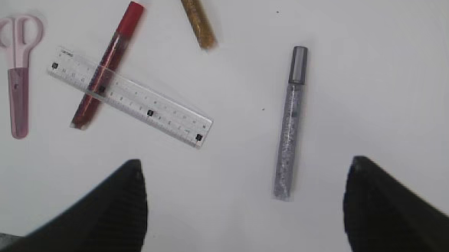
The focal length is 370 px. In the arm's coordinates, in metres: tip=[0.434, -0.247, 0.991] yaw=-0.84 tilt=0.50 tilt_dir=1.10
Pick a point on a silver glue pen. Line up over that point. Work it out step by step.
Silver glue pen: pixel (290, 123)
Spot straight below the gripper: (284, 127)
Offset right in the picture ≈ 0.005 m
Offset up in the picture ≈ 0.004 m
Picture right, in the arm's axes = (cos(yaw), sin(yaw)) = (cos(-0.84), sin(-0.84)) = (0.667, -0.745)
Picture up, in the arm's axes = (-sin(yaw), cos(yaw)) = (0.745, 0.667)
Move = offset right * picture right + offset up * picture up = 0.005 * (0.667, -0.745) + 0.004 * (0.745, 0.667) = (0.006, -0.001) m
Target = tip + move = (0.434, -0.247) + (0.006, -0.001) = (0.440, -0.248) m
Distance to move = sqrt(0.006^2 + (-0.001)^2) = 0.006 m
Lined up before the move (within 0.02 m)? 0.006 < 0.02, so yes
